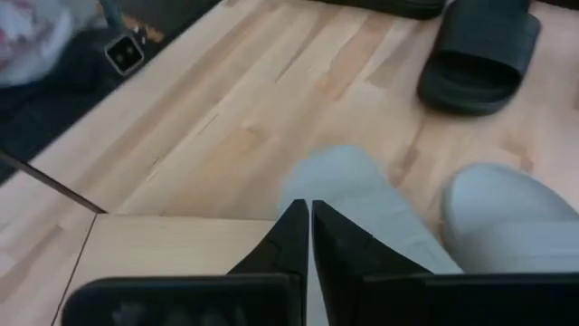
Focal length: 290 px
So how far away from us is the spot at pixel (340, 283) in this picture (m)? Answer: 0.07 m
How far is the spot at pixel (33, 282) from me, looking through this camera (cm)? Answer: 28 cm
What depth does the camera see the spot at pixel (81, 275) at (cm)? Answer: 24 cm
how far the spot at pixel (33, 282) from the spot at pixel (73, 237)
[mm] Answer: 49 mm
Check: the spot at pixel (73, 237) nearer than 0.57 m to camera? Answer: Yes
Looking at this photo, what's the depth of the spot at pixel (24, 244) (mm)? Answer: 299 mm
